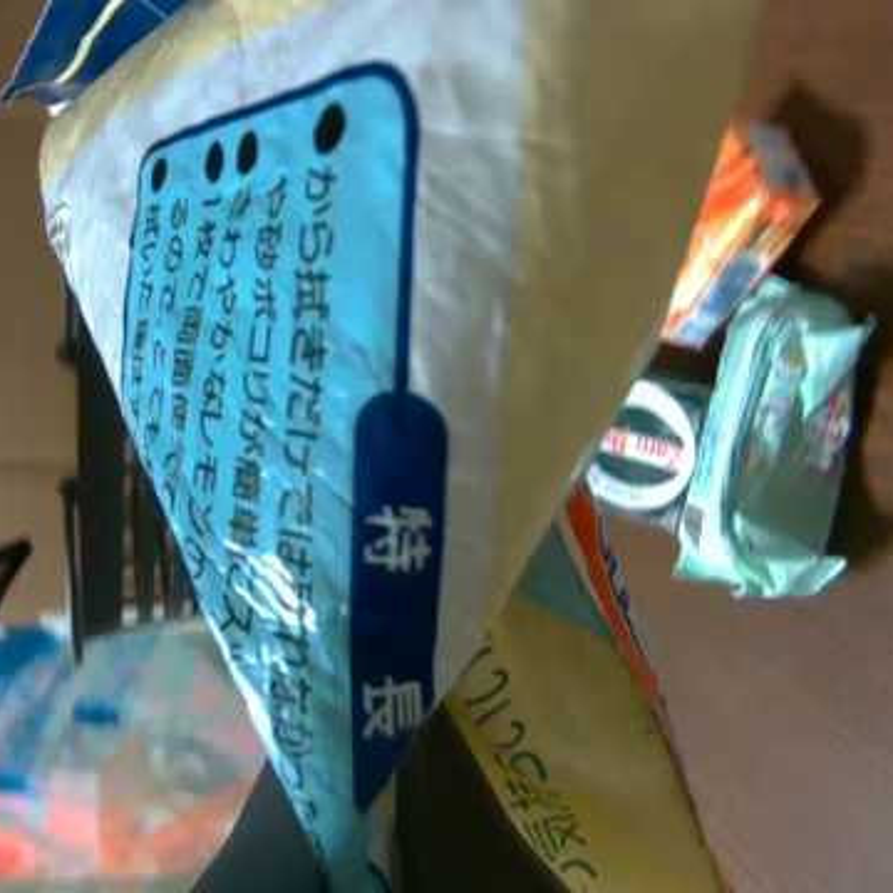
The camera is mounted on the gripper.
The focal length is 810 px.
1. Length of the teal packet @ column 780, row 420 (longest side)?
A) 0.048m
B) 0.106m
B)
